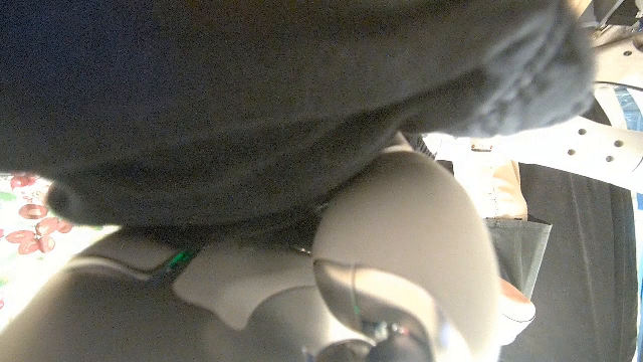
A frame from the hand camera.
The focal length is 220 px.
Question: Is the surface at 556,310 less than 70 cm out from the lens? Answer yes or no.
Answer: no

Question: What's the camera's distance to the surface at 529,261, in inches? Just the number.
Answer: 43.8

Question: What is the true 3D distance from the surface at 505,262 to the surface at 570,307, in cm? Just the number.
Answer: 49.9

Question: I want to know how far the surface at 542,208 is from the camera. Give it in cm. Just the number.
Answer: 130.8

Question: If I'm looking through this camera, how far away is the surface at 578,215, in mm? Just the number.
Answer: 1229

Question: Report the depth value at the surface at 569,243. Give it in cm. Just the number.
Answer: 124.8

